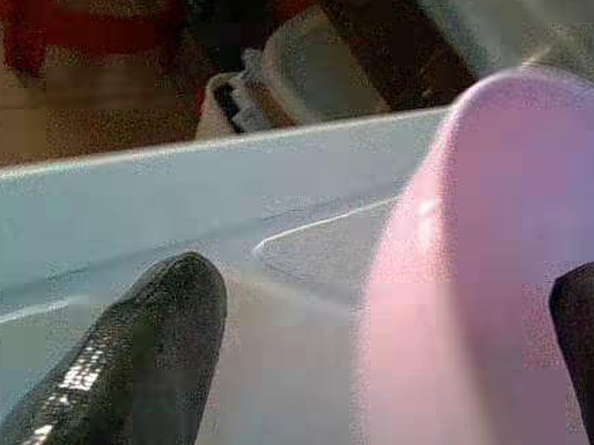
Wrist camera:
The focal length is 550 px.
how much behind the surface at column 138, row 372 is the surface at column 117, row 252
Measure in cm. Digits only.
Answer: 5.3
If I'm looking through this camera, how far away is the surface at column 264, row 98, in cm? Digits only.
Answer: 72.9
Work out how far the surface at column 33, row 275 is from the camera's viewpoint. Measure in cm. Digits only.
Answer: 10.9
